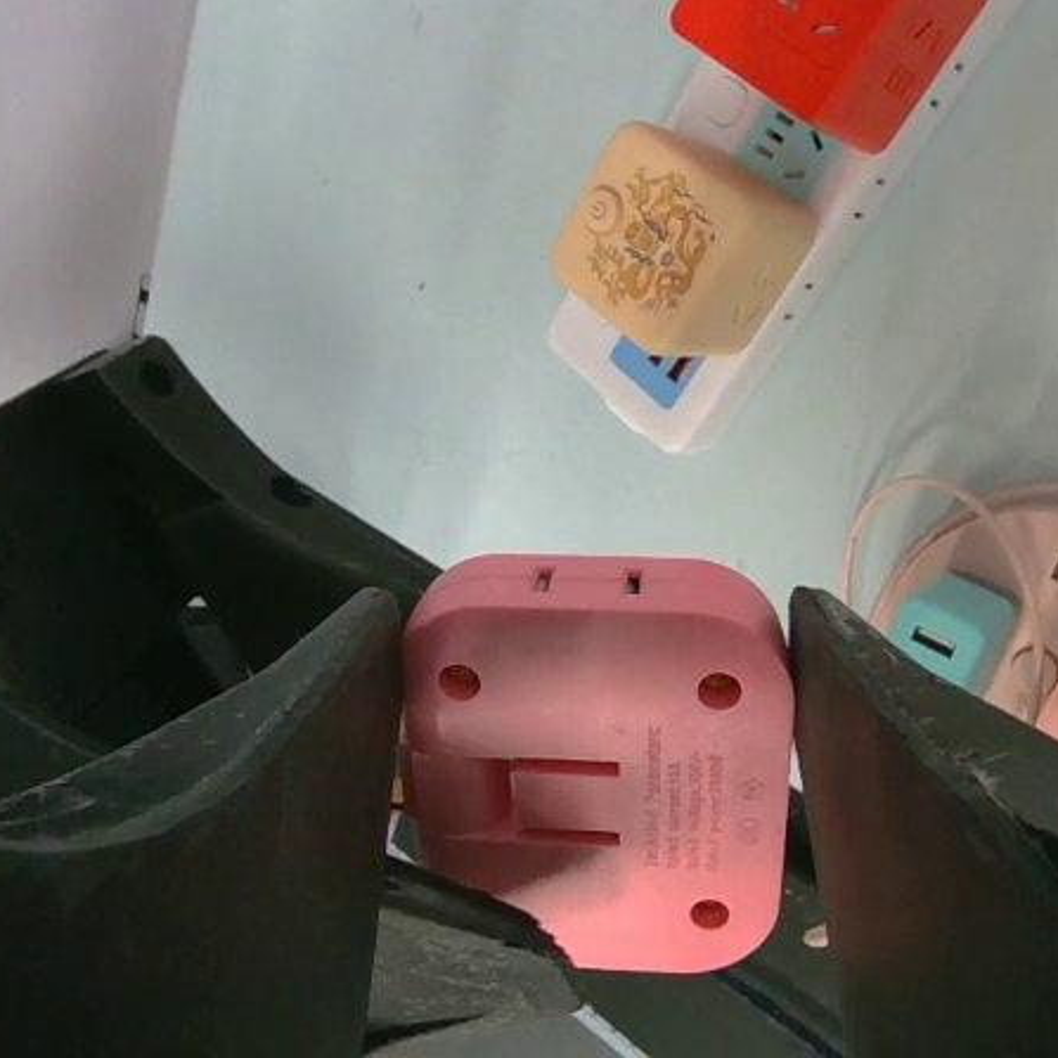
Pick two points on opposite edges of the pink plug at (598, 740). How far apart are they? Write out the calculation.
Physical size ≈ 6.3 cm
Edges: (598, 557), (598, 966)
Size in the image = 966 − 557 = 409 px
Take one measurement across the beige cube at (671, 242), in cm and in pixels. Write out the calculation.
Physical size ≈ 7.4 cm
Edges: (585, 188), (773, 307)
Size in the image = √((773 − 585)² + (307 − 188)²) = 222 px
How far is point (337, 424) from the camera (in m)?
0.53
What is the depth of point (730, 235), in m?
0.30
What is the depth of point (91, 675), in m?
0.18
